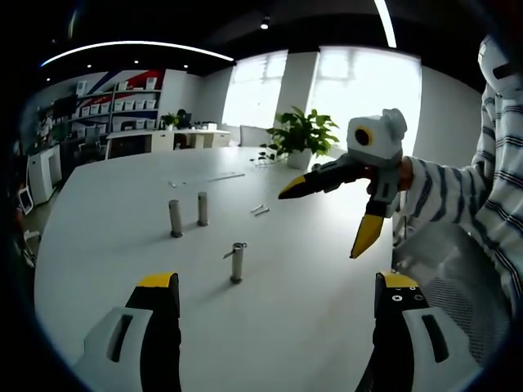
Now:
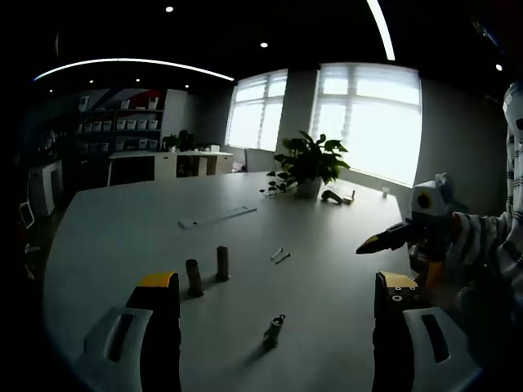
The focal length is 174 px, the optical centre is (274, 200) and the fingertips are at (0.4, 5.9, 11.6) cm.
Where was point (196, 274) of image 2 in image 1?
[176, 213]
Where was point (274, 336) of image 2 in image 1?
[237, 269]
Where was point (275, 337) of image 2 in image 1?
[239, 270]
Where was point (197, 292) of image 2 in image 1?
[177, 233]
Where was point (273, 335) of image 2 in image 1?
[236, 266]
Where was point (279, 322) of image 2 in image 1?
[240, 246]
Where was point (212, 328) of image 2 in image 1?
[185, 263]
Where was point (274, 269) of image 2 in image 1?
[252, 219]
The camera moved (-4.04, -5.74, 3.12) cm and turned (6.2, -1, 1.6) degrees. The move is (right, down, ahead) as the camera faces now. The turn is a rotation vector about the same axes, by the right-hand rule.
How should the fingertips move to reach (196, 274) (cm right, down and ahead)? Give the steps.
Match in image 1: (176, 213)
Lens distortion: too large to triangulate
Depth by eye: about 22.3 cm
Right of the camera: about -11.7 cm
Down from the camera: about 11.0 cm
From the fingertips = (right, down, depth) - fingertips = (-11.7, 11.0, 22.3) - (0.4, 5.9, 11.6) = (-12.1, 5.1, 10.7) cm
Between the fingers? no
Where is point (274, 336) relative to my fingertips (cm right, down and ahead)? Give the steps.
Match in image 1: (237, 269)
Lens distortion: too large to triangulate
Depth by eye: about 16.4 cm
Right of the camera: about -0.1 cm
Down from the camera: about 16.7 cm
From the fingertips = (right, down, depth) - fingertips = (-0.1, 16.7, 16.4) - (0.4, 5.9, 11.6) = (-0.5, 10.8, 4.8) cm
Between the fingers? no
